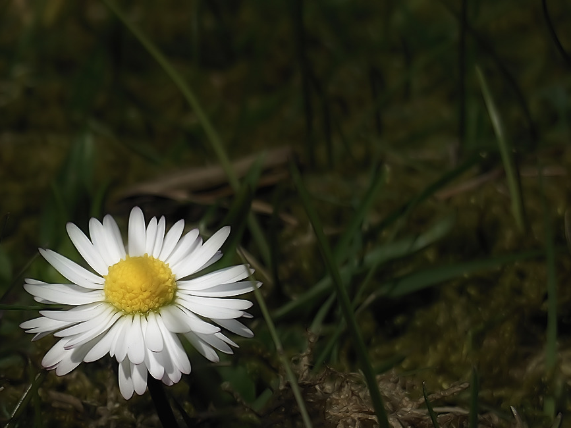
the daisy flower width, estimated: 2.4 cm
